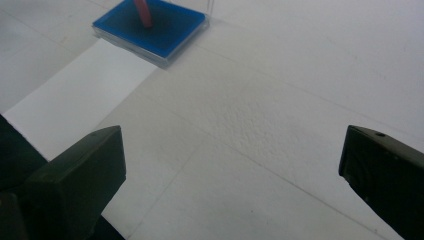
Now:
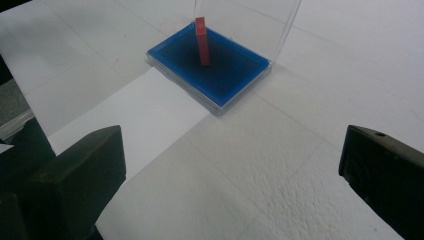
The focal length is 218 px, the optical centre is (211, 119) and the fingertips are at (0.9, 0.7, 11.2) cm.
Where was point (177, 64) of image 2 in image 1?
[121, 30]
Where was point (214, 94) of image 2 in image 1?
[158, 48]
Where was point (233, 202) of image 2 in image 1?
[184, 132]
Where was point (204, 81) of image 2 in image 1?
[148, 40]
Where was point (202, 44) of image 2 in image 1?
[143, 9]
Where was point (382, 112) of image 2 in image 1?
[305, 43]
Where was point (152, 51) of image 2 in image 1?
[97, 23]
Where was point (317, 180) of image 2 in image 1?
[254, 102]
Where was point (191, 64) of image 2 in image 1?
[135, 28]
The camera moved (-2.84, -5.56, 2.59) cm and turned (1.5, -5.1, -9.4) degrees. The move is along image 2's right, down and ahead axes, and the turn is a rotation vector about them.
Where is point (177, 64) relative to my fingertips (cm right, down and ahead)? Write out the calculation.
In image 1: (121, 30)
Lens distortion: small
Without the rotation = (121, 30) rotated by (-1.5, 5.1, 9.4) degrees = (158, 28)
Shift in y = 28 - 64 = -36 px
Pixels from centre = 28 - 119 = -91 px
Depth = (focal length * move down - pixels from centre * move ahead) / shift = (218 * (-5.56) - (-91) * 2.59) / (-36) = (-1212.08 - (-235.69)) / (-36) = -976.39 / (-36) = 27.1 cm
Right of the camera = (x - centre x) * depth / focal length = (177 - 211) * 27.1 / 218 = -4.2 cm
Down from the camera = (y - centre y) * depth / focal length = (64 - 119) * 27.1 / 218 = -6.8 cm
From the fingertips = (right, down, depth) - fingertips = (-4.2, -6.8, 27.1) - (0.9, 0.7, 11.2) = (-5.1, -7.5, 15.9) cm
If I closed now, would that point be between the fingertips? no
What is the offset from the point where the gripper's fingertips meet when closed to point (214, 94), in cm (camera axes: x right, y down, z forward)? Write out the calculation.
In image 1: (158, 48)
Lens distortion: small
Without the rotation = (158, 48) rotated by (-1.5, 5.1, 9.4) degrees = (190, 49)
Shift in y = 49 - 94 = -45 px
Pixels from centre = 49 - 119 = -70 px
Depth = (focal length * move down - pixels from centre * move ahead) / shift = (218 * (-5.56) - (-70) * 2.59) / (-45) = (-1212.08 - (-181.3)) / (-45) = -1030.78 / (-45) = 22.9 cm
Right of the camera = (x - centre x) * depth / focal length = (214 - 211) * 22.9 / 218 = 0.3 cm
Down from the camera = (y - centre y) * depth / focal length = (94 - 119) * 22.9 / 218 = -2.6 cm
From the fingertips = (right, down, depth) - fingertips = (0.3, -2.6, 22.9) - (0.9, 0.7, 11.2) = (-0.6, -3.3, 11.7) cm
If I closed now, would that point be between the fingertips? no
